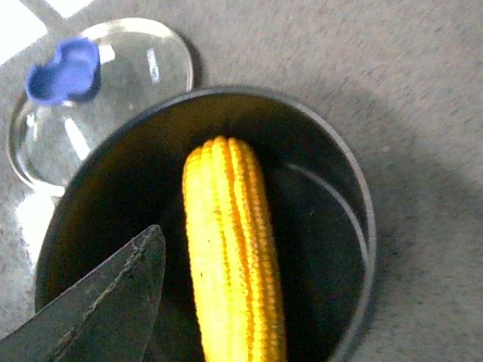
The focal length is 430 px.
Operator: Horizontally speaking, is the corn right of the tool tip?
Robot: No.
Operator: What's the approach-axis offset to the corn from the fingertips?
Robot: Measured along the approach axis, the fingertips are short of the corn by 9.2 cm.
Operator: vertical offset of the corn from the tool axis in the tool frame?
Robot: In the tool frame, the corn's up/down displacement from the approach line is 10.7 cm down.
